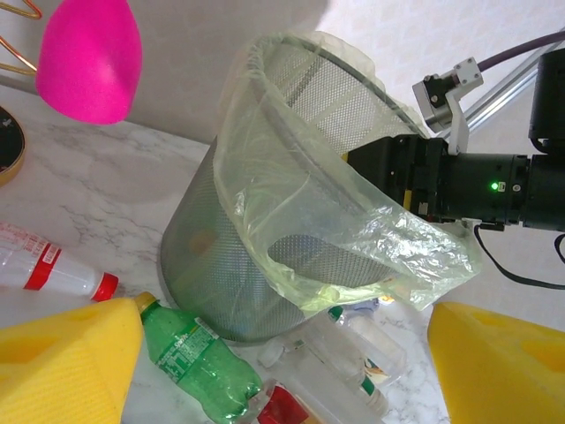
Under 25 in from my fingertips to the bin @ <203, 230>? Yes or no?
Yes.
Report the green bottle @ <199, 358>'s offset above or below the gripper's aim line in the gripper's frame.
8.8 in down.
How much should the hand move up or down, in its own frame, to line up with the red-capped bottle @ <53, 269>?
5.3 in down.
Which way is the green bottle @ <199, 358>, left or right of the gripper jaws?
Left!
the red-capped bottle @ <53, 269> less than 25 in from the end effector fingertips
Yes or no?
Yes.
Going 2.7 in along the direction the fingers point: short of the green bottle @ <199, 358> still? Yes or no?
Yes.
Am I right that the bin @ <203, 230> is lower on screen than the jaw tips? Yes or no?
No.
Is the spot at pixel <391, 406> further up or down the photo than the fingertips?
Down.
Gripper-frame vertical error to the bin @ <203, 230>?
4.8 in down.
